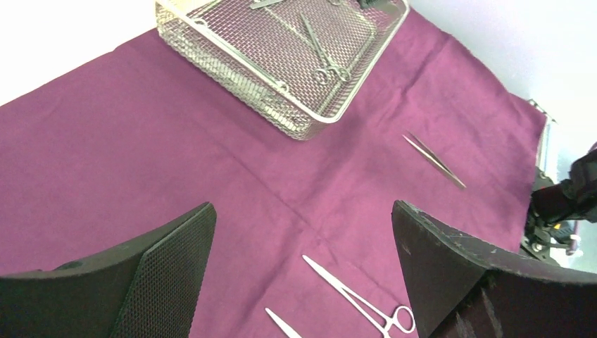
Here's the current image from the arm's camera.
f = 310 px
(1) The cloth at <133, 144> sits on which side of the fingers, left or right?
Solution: For the cloth at <133, 144>, it's left.
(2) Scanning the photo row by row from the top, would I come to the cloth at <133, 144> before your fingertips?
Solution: Yes.
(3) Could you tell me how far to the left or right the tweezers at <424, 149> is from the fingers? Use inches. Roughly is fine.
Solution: Looks like 8in to the right.
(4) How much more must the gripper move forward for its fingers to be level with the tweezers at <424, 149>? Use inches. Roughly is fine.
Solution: 10in along the approach axis.
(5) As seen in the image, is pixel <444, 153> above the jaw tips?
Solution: Yes.
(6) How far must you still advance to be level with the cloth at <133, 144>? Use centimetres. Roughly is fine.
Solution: Around 14cm forward.
